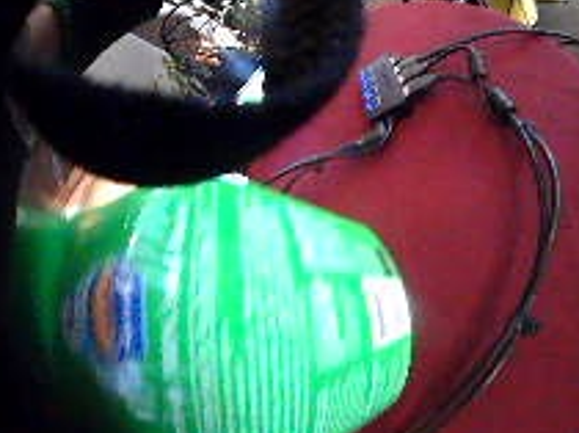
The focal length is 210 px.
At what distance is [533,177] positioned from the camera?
63mm

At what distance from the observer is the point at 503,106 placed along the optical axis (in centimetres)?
7.5

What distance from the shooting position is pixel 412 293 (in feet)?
0.364

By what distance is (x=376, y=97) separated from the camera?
0.541 ft

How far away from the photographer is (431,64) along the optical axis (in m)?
0.131

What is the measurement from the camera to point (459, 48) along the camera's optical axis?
0.108 meters

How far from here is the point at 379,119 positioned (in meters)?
0.162

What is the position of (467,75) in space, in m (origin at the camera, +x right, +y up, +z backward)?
(0.139, 0.123, -0.109)

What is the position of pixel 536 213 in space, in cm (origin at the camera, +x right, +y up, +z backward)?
(12.9, 0.2, -6.0)

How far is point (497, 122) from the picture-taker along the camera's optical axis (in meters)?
0.084

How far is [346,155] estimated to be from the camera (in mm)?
187
